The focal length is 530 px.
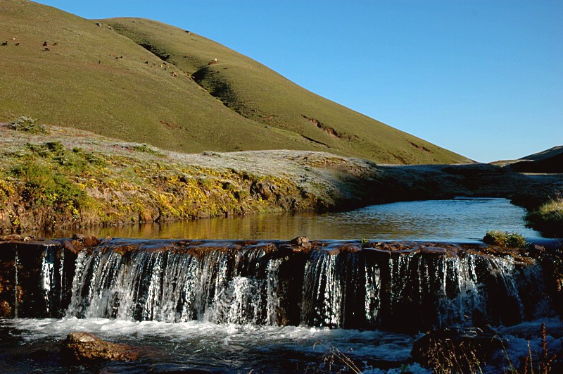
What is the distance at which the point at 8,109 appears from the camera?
65.4 meters

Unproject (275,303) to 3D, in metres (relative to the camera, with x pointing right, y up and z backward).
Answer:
(-0.18, -3.48, -15.74)

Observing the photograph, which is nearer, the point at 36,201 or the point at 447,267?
the point at 447,267

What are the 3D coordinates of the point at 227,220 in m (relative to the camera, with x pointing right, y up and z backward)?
(-3.12, -1.96, -30.47)

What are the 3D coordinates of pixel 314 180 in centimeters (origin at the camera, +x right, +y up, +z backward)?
(275, 52, -4325)

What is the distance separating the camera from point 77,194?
27.0 meters

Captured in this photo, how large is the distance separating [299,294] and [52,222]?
1495cm

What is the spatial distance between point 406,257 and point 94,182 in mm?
19747

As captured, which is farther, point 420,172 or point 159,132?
point 159,132

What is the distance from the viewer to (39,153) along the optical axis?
3078 cm

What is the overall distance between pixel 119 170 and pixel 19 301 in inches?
637

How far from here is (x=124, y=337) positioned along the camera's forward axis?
1409 cm

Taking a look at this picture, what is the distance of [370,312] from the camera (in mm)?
15047

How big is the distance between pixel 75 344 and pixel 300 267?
22.2 ft

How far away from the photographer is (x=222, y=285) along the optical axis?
16.2 m

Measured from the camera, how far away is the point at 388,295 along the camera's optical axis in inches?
595

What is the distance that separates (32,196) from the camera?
2516cm

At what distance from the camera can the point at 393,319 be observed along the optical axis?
585 inches

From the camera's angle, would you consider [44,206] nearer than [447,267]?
No

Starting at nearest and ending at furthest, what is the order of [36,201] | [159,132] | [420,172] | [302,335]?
[302,335], [36,201], [420,172], [159,132]

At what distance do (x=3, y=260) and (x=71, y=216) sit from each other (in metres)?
9.00

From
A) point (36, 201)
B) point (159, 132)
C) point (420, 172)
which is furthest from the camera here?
point (159, 132)

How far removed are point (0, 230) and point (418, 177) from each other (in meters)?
45.7
